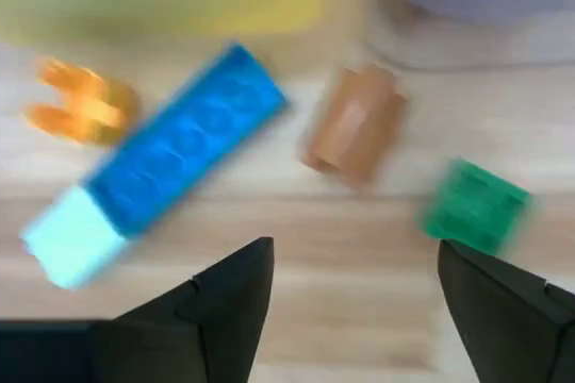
The estimate for the length of the long blue block seen at 186,138 is 5.4 inches.
The width across the long blue block seen at 186,138 works out to 1.4 inches.
The long blue block seen at 186,138 and the brown block seen at 356,127 are 3.0 inches apart.
The pale cyan block seen at 75,236 has a depth from the camera of 6.2 inches.
Seen from the camera, the green block seen at 476,205 lies at a depth of 4.9 inches.
